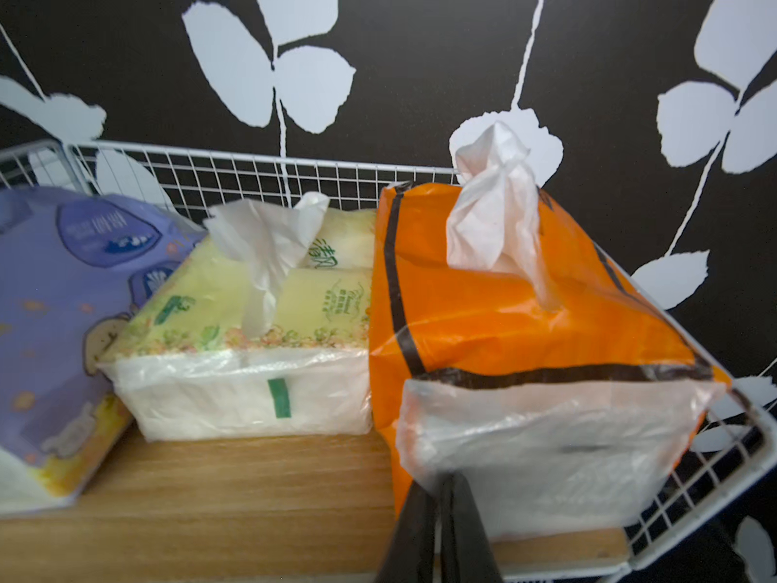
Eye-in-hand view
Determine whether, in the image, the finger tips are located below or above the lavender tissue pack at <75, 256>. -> below
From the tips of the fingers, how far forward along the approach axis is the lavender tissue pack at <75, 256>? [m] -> about 0.064 m
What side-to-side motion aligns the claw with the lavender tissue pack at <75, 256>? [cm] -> 15.0 cm to the left
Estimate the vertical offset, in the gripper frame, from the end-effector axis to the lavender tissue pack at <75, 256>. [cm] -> 4.3 cm up
